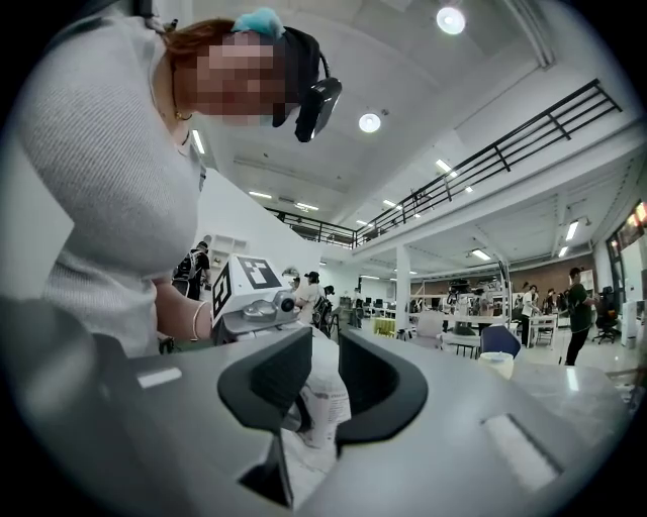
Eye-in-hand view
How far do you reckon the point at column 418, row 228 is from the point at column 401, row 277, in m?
It comes to 1.18m.
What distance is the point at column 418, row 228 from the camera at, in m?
Estimated at 3.09m.
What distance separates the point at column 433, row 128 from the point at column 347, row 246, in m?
Around 4.95m.
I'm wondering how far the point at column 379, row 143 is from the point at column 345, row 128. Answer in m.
About 1.23m apart.
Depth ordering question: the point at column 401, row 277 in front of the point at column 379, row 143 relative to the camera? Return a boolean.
true
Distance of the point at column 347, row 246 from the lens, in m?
6.30m.
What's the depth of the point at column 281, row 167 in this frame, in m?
About 5.83m from the camera.
